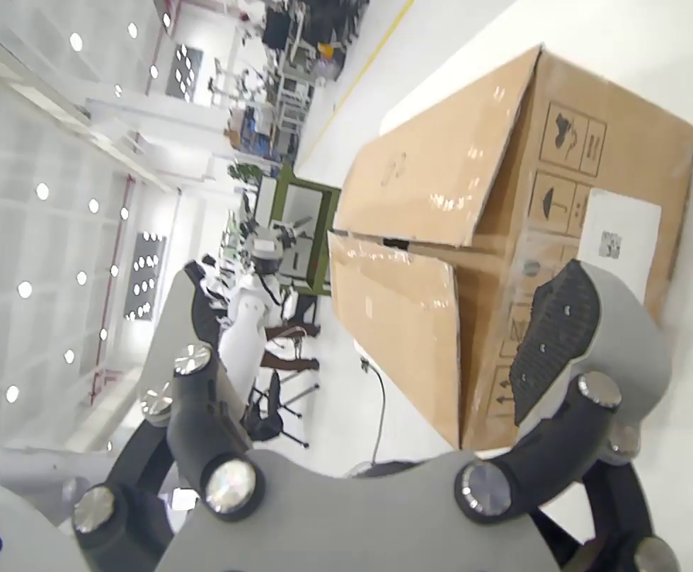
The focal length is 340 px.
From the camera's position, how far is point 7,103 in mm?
3733

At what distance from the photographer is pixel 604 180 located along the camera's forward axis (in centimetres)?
18.8

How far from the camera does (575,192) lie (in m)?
0.184

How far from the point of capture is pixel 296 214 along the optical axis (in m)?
2.180

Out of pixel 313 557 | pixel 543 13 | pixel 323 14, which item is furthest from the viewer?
pixel 323 14

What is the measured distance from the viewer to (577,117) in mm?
175

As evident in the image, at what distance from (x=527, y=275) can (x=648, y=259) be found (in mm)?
108

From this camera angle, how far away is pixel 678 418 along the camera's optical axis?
0.218m

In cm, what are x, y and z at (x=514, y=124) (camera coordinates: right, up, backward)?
(9.7, 9.4, -18.0)

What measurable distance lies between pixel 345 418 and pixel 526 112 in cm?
268.4

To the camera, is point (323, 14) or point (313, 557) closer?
point (313, 557)

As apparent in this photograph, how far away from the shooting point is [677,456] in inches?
8.50

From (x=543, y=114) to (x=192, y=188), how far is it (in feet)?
23.372

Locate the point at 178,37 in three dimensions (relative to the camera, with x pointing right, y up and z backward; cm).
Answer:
(-299.9, 434.0, -559.8)

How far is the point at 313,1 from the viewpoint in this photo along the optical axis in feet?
12.599

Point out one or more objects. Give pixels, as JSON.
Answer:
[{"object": "box", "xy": [427, 191]}]

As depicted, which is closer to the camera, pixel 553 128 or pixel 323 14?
pixel 553 128

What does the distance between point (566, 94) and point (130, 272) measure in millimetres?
7429
